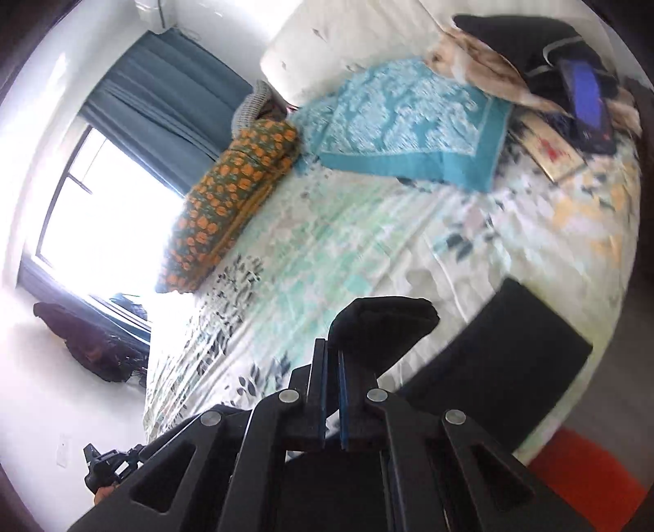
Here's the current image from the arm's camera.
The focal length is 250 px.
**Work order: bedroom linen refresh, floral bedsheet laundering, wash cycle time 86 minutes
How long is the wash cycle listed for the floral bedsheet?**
86 minutes

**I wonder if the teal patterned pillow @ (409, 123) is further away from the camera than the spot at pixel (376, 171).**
no

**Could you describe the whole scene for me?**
A bed with a pale floral sheet stands beside a bright window with blue-grey curtains, with patterned pillows and several other items lying on it. Dark cloth is spread on the bed, and a black mechanical gripper reaches in from the bottom of the view. Something red lies on the floor at the lower right.

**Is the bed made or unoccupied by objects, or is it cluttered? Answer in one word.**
Cluttered

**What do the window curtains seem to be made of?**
They seem to be made of an opaque woven fabric.

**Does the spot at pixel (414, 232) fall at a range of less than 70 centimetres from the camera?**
yes

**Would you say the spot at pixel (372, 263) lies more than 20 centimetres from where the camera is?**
yes

